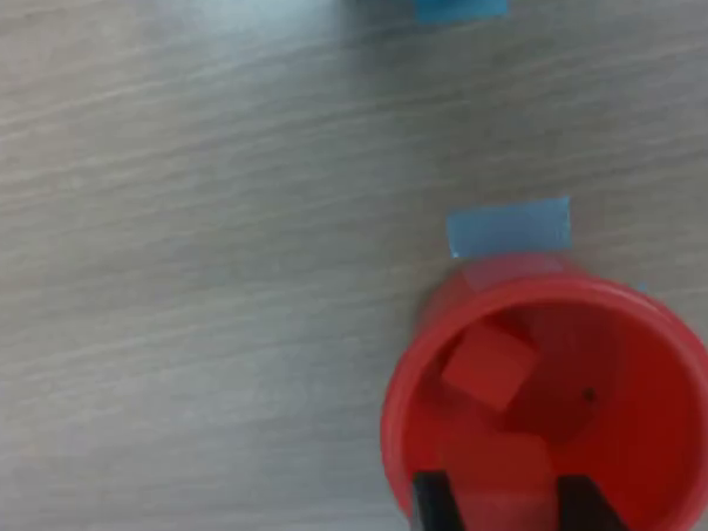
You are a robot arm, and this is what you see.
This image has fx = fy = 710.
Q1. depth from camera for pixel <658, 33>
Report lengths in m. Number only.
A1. 0.24

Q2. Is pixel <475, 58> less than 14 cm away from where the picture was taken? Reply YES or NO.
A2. NO.

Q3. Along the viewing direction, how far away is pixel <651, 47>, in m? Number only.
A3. 0.24

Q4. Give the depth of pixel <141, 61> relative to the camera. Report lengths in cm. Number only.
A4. 26

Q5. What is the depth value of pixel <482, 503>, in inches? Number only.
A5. 6

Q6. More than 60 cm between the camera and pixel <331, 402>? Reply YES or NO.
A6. NO.

